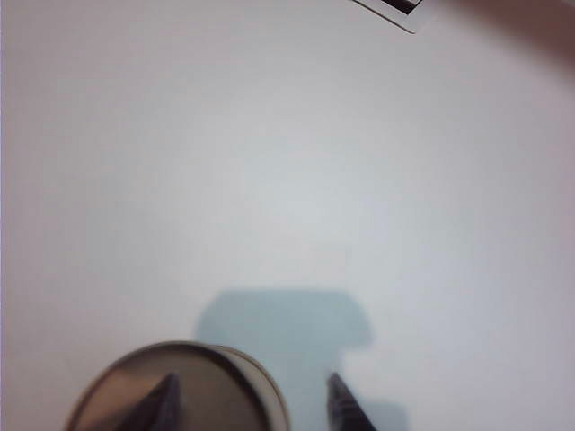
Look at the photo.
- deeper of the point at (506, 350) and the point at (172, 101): point at (172, 101)
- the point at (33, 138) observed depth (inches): 9.5
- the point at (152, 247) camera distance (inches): 8.7
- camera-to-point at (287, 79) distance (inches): 11.0
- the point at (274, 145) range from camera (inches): 10.0
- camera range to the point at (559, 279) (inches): 9.2
